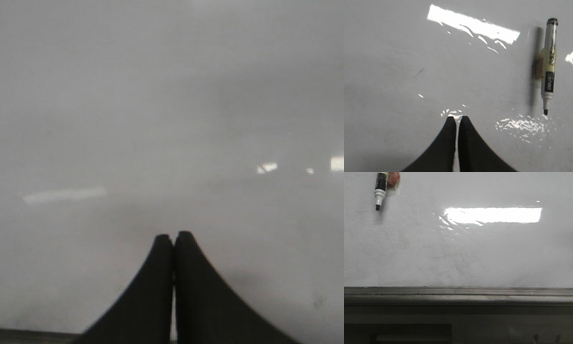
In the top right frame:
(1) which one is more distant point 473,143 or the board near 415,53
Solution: the board near 415,53
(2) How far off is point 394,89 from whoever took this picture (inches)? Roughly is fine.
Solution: about 8 inches
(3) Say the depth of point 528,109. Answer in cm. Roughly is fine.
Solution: about 24 centimetres
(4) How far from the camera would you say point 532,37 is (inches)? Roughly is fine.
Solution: about 10 inches
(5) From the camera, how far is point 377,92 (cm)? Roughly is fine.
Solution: about 19 centimetres
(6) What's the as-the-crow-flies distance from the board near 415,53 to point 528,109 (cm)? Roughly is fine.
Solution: about 16 centimetres
